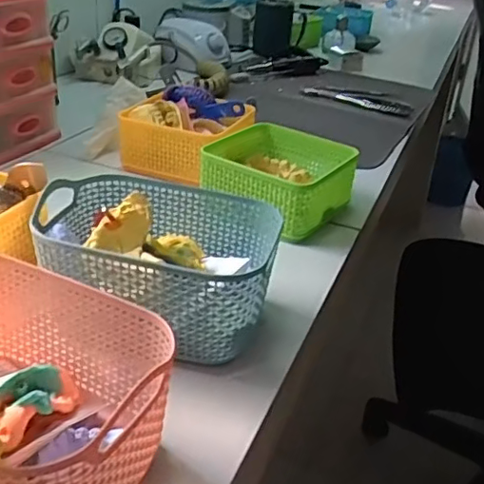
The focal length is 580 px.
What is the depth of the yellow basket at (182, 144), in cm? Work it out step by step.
Endpoints: (121, 111), (251, 125)
Physical span: about 15.5 cm
Span in the image = sqrt((251 - 121)^2 + (125 - 111)^2) = 131 px
Distance from the camera = focal length * physical span / span in the image = 580 * 15.5 / 131 = 68.6 cm
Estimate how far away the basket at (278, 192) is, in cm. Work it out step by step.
Endpoints: (200, 155), (350, 199)
Physical span: about 16.5 cm
Span in the image = sqrt((350 - 200)^2 + (199 - 155)^2) = 156 px
Distance from the camera = focal length * physical span / span in the image = 580 * 16.5 / 156 = 61.3 cm
